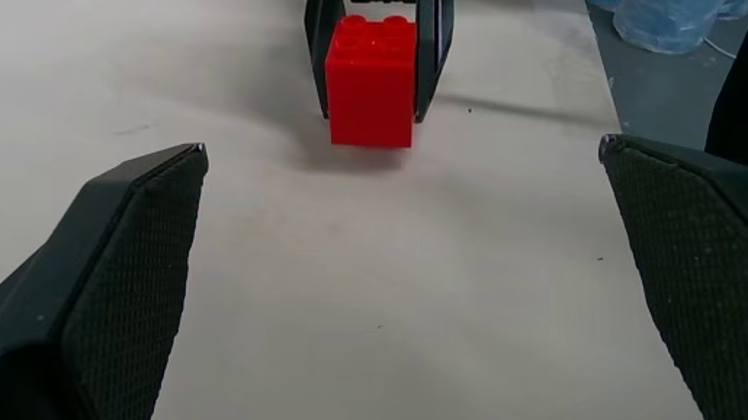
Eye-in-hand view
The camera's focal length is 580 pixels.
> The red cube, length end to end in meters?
Best guess, 0.046 metres.
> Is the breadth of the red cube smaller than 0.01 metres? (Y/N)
N.
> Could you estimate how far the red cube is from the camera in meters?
That's 0.202 metres.
